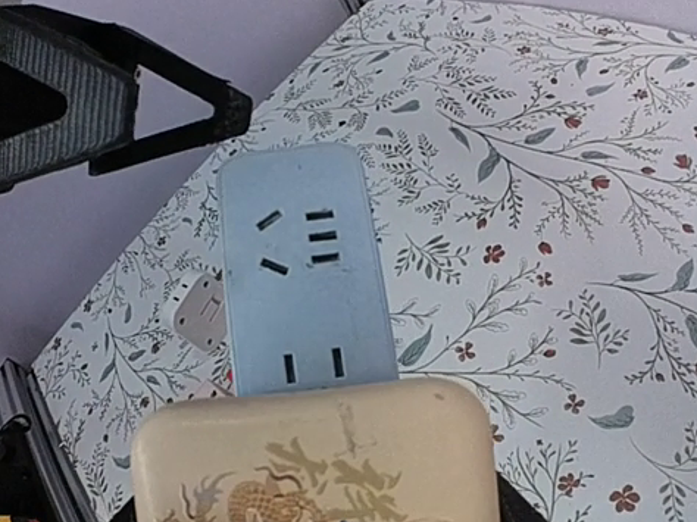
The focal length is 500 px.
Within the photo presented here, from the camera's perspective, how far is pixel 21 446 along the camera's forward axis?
17.66 inches

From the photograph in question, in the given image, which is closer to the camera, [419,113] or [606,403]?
[606,403]

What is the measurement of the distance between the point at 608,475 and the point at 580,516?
2.9 cm

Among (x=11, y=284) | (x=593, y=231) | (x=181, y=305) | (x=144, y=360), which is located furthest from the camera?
(x=11, y=284)

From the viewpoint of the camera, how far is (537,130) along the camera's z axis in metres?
0.413

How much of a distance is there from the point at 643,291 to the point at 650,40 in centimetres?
28.8

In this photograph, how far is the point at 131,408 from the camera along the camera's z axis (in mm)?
426

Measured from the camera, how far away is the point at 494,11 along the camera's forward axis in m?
0.540

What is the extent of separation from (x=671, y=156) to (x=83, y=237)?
647 mm

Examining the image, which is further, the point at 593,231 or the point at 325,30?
the point at 325,30

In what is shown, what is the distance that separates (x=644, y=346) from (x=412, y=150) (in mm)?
274

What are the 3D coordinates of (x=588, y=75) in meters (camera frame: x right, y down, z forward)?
(0.233, -0.175, 0.422)

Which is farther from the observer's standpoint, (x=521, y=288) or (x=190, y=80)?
(x=521, y=288)

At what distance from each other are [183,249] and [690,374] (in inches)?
18.95

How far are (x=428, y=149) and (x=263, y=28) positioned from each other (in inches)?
13.71

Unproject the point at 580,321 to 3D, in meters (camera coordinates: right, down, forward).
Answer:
(0.154, 0.041, 0.309)

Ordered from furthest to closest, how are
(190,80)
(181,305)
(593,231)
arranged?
(181,305)
(593,231)
(190,80)

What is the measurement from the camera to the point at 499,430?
11.58 inches

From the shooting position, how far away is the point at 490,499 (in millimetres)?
70

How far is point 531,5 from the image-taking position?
0.522 m

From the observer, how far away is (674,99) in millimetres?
366

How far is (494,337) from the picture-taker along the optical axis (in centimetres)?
33.0

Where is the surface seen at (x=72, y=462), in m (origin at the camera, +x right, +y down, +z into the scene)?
(-0.268, 0.202, 0.416)
